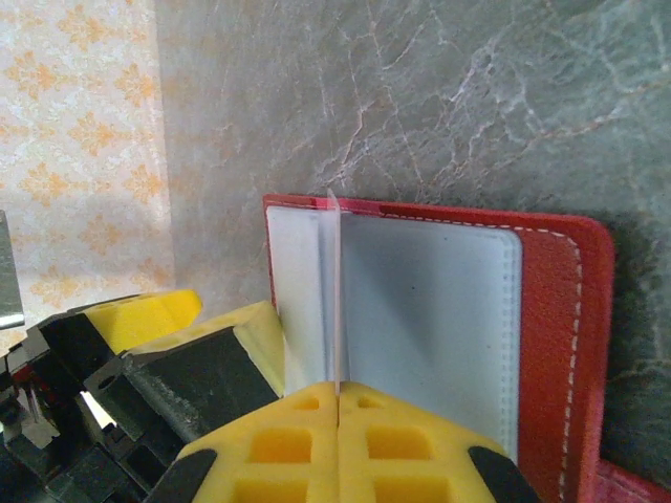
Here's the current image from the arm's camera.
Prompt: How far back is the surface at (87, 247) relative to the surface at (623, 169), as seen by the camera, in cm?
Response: about 53.2 centimetres

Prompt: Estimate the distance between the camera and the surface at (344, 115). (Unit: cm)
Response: about 13.6 centimetres

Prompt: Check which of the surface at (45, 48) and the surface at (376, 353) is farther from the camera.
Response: the surface at (45, 48)

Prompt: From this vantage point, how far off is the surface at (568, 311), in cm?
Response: about 6.7 centimetres

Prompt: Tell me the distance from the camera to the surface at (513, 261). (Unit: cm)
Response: about 7.5 centimetres

